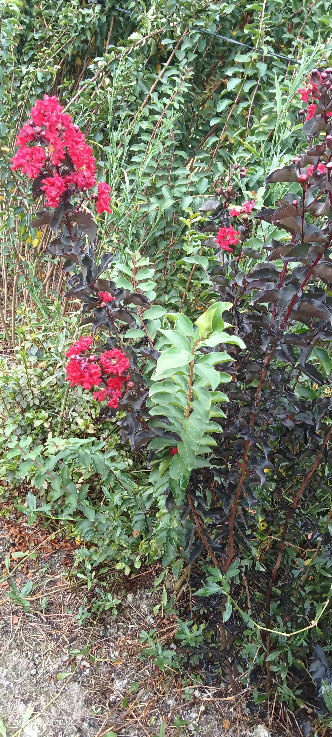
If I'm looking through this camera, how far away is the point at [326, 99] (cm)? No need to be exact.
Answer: about 68 cm
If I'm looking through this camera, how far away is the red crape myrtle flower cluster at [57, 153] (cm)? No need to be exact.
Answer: about 70 cm
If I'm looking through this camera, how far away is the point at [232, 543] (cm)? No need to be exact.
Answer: about 91 cm
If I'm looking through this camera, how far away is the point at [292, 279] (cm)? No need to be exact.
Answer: about 71 cm
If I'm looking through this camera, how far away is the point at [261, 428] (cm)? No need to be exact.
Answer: about 81 cm
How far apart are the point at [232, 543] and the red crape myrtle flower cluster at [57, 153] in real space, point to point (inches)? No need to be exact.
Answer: about 27 in
